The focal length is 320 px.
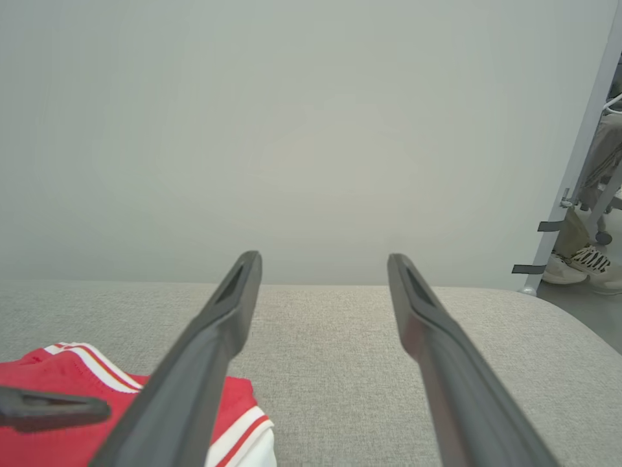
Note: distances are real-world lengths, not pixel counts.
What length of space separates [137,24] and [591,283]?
57.73 inches

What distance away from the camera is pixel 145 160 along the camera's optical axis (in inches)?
22.09

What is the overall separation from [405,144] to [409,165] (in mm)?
37

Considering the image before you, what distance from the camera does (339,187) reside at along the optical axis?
22.36 inches

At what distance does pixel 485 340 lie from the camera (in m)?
0.326

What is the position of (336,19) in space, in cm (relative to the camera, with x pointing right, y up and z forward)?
(3.7, 31.3, 45.8)

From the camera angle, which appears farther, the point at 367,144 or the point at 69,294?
the point at 367,144

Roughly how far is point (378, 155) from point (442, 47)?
0.183 meters

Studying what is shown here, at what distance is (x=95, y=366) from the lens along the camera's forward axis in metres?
0.234

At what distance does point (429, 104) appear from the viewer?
19.84 inches

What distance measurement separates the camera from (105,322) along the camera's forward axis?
327 mm

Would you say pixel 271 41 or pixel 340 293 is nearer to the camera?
pixel 340 293

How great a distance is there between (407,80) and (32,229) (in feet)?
2.517

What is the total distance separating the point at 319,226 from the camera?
1.967 feet

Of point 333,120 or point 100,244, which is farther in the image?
point 100,244

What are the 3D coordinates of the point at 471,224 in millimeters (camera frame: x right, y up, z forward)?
(299, 17, 589)

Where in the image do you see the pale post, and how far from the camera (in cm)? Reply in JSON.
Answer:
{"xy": [586, 142], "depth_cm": 52.3}

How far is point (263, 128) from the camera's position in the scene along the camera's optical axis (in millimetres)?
530
